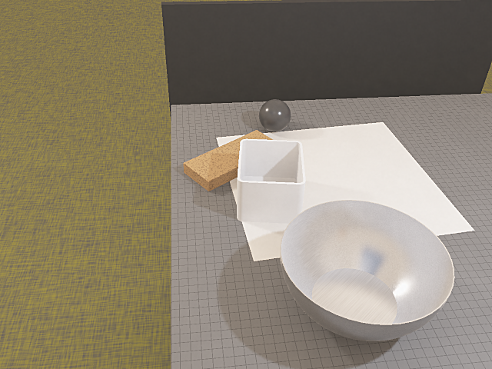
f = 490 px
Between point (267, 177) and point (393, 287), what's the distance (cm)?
31.0

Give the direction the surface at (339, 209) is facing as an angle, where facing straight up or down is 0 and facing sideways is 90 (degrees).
81

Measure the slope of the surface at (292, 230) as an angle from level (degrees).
81

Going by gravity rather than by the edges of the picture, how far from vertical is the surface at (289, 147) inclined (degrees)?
0

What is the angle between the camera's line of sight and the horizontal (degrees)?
37

